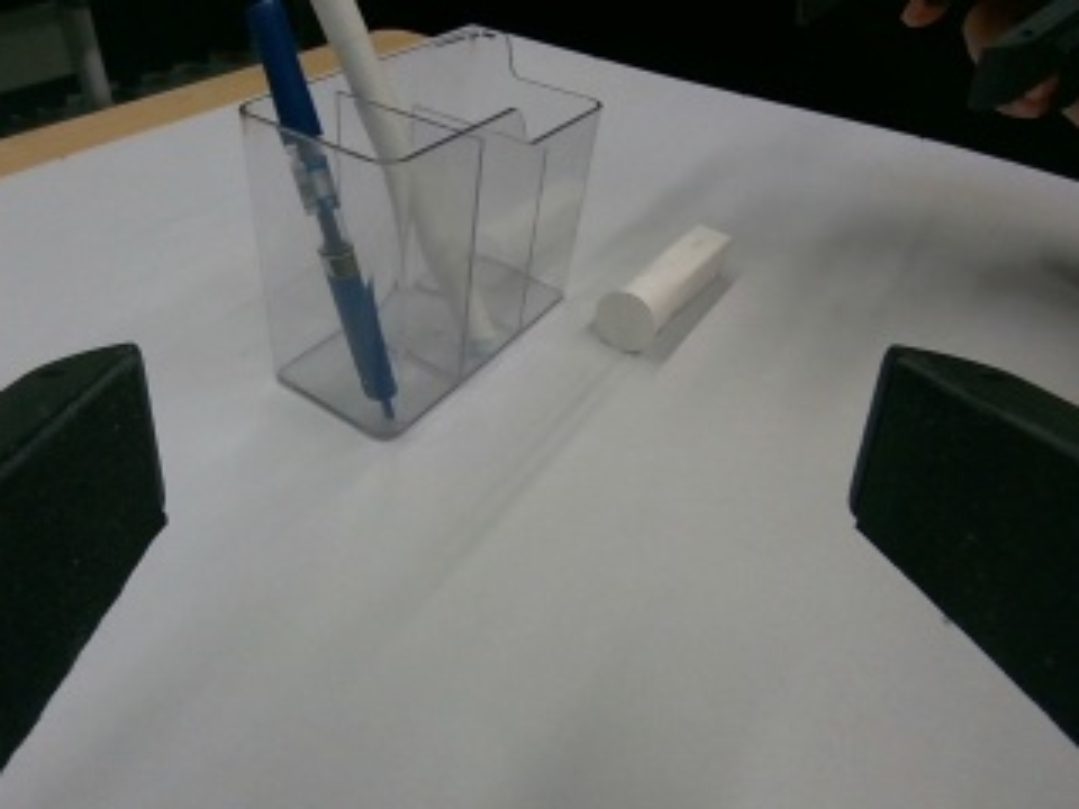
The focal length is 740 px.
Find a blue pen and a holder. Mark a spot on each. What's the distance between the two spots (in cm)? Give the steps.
Blue pen: pixel (315, 190), depth ≈ 20.9 cm
Holder: pixel (460, 197), depth ≈ 22.2 cm
Offset in the image plane ≈ 4.2 cm
Depth offset = 22.2 − 20.9 = 1.3 cm
Total distance = √(offset in the image plane² + depth offset²) = √(4.2² + 1.3²) = 4.4 cm
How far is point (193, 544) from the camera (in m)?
0.22
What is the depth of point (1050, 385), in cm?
30.1
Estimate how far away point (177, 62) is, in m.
2.33
